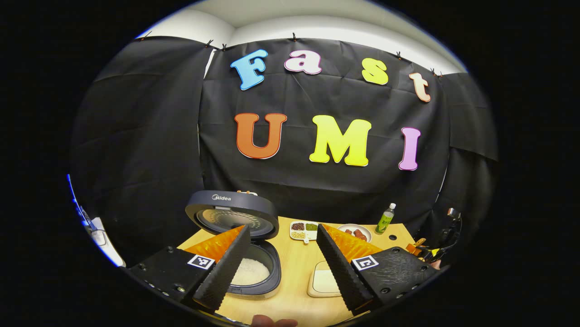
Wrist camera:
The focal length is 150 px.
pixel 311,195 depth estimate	779 millimetres
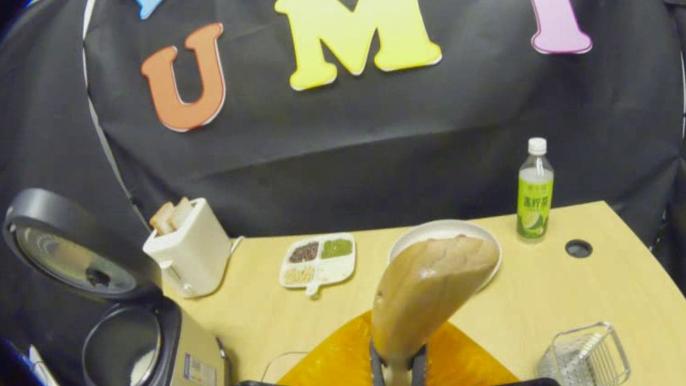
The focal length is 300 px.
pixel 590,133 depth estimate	541 millimetres
